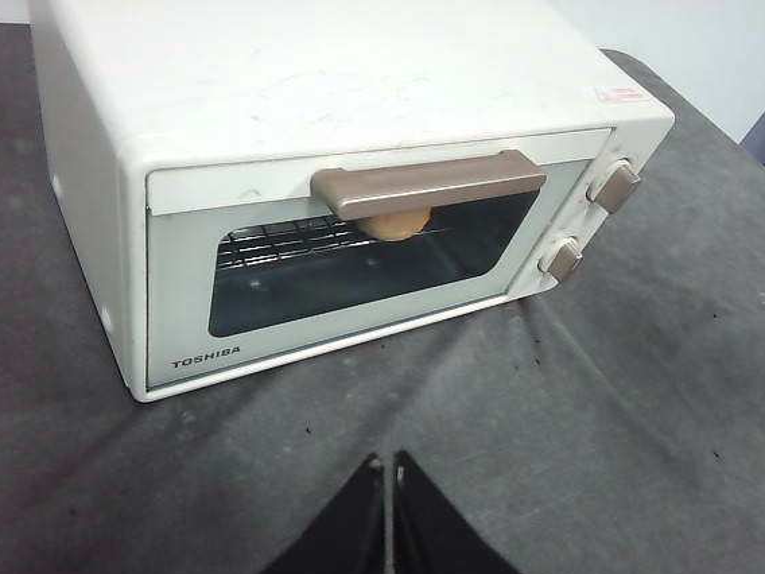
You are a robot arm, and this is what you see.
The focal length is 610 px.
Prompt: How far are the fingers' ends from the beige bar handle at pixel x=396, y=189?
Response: Roughly 18.3 cm.

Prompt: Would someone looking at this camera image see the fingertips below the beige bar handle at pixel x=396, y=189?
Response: Yes.

